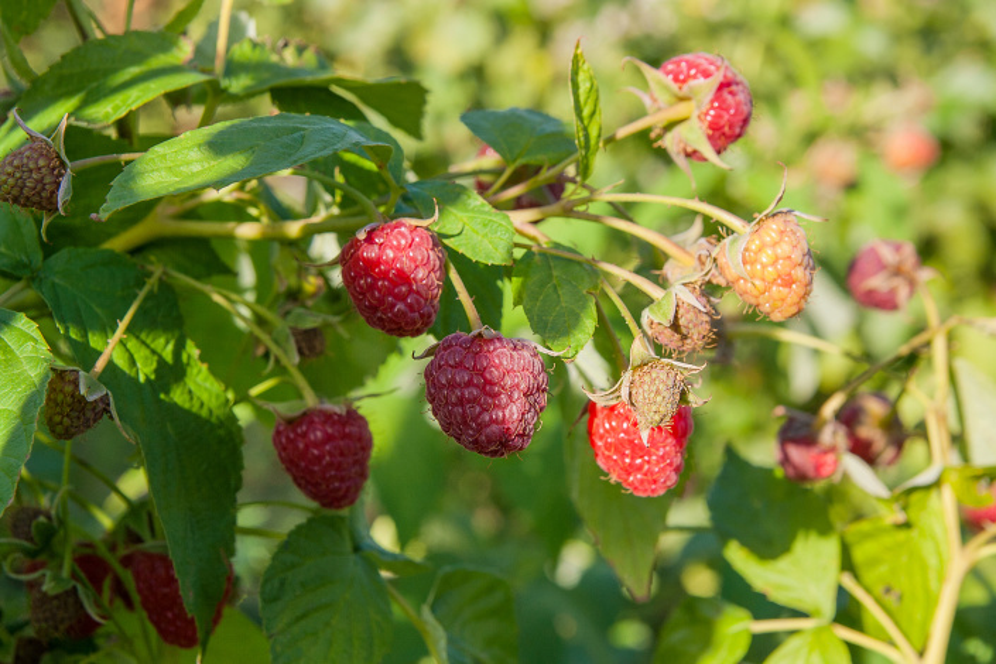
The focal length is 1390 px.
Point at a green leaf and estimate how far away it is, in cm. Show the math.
Position in the image: (157, 410)
Edge pixels: (89, 249), (208, 630)
Size in the image = √((208 − 89)² + (630 − 249)²) = 399 px
Real size ≈ 6.6 cm
Depth = focal length × real size ÷ size in the image = 1390 × 6.6 ÷ 399 = 23.0 cm
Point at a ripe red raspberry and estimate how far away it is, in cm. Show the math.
Position in the image: (486, 392)
Edge pixels: (447, 336), (526, 445)
Size in the image = √((526 − 447)² + (445 − 336)²) = 135 px
Real size ≈ 2.1 cm
Depth = focal length × real size ÷ size in the image = 1390 × 2.1 ÷ 135 = 21.6 cm
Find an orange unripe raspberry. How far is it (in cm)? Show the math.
Position in the image: (772, 267)
Edge pixels: (770, 215), (774, 319)
Size in the image = √((774 − 770)² + (319 − 215)²) = 104 px
Real size ≈ 1.7 cm
Depth = focal length × real size ÷ size in the image = 1390 × 1.7 ÷ 104 = 22.7 cm
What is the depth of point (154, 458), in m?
0.223
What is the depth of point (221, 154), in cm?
20.0
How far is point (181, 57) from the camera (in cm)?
25.7
